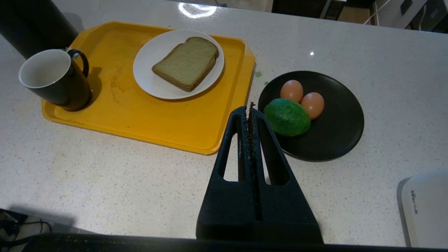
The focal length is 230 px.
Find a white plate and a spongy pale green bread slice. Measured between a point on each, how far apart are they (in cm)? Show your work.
White plate: at (156, 49), depth ≈ 52.7 cm
Spongy pale green bread slice: at (184, 67), depth ≈ 48.7 cm
Difference in the image plane ≈ 9.1 cm
Depth difference = 52.7 - 48.7 = 4.0 cm
Total distance = √(difference in the image plane² + depth difference²) = √(9.1² + 4.0²) = 9.9 cm
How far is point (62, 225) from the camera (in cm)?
36.9
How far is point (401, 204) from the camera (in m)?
0.378
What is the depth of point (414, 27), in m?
1.694
